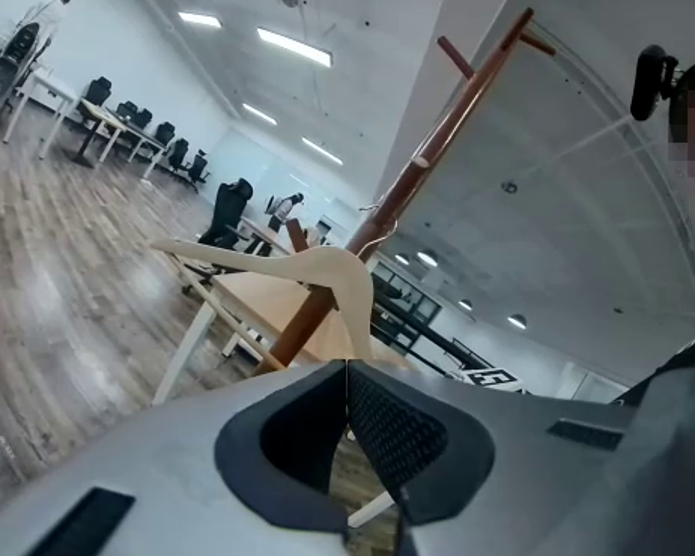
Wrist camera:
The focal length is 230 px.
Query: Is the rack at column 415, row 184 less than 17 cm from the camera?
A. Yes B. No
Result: B. No
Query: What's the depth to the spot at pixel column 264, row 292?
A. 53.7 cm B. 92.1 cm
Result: B. 92.1 cm
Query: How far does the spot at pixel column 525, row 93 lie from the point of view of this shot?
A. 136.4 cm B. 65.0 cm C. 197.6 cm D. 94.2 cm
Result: A. 136.4 cm
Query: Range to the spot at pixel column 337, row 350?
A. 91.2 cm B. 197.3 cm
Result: A. 91.2 cm
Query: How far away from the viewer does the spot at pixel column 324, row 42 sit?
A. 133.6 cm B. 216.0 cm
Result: B. 216.0 cm
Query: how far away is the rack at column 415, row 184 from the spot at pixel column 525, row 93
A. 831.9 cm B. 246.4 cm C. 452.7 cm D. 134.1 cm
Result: B. 246.4 cm
